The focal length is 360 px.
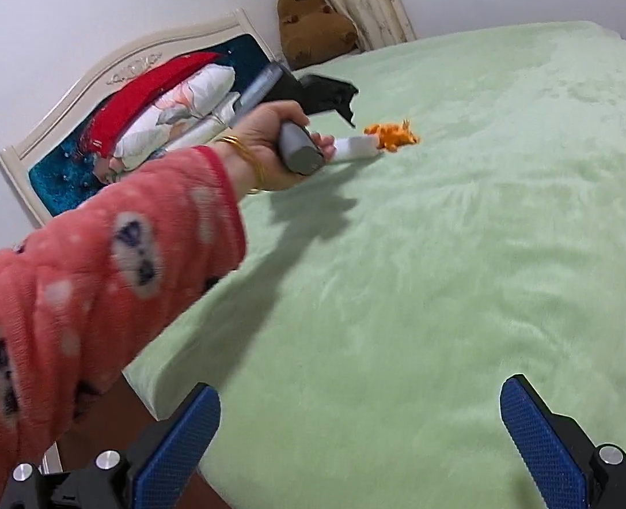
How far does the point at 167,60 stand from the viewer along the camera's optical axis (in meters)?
1.742

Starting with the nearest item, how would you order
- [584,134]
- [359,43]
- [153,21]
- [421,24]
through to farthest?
[584,134] → [153,21] → [421,24] → [359,43]

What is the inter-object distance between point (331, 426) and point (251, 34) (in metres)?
2.510

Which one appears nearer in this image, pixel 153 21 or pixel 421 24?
pixel 153 21

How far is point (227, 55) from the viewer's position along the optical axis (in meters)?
1.937

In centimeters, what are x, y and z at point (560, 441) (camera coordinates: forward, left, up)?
(6.1, -5.9, -4.5)

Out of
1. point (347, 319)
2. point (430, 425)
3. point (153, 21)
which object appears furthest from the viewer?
point (153, 21)

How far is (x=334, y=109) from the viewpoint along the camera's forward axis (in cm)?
42.7

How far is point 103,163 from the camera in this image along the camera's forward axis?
1.220 meters

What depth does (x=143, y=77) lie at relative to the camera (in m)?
1.256

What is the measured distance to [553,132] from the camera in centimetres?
30.8

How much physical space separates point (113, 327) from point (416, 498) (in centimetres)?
18.8

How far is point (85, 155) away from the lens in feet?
4.566

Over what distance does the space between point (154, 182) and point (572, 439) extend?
0.833ft

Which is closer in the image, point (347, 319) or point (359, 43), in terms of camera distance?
point (347, 319)

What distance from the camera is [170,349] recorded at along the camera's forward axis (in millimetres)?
310

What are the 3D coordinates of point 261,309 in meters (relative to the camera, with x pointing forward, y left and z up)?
(0.287, 0.043, -0.044)

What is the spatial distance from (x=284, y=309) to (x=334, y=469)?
0.136 m

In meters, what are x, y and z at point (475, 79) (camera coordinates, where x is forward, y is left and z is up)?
(0.580, -0.303, 0.353)

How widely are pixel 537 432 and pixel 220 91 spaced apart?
1589 mm

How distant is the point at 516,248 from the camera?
209 mm

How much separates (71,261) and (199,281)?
9.4 centimetres

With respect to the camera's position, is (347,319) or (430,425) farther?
(347,319)
